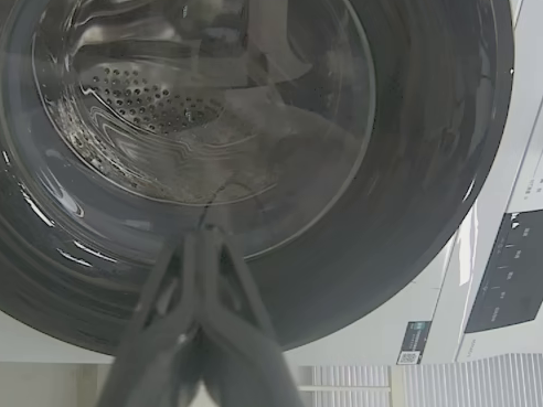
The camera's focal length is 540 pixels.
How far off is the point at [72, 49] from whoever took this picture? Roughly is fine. 0.46 m.
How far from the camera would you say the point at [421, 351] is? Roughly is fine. 0.59 m.
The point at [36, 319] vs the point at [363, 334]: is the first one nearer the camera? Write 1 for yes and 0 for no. 1
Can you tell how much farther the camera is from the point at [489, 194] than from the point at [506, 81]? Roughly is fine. 0.10 m.
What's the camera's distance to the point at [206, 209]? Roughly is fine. 0.53 m.
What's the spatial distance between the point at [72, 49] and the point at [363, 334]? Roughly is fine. 0.40 m.
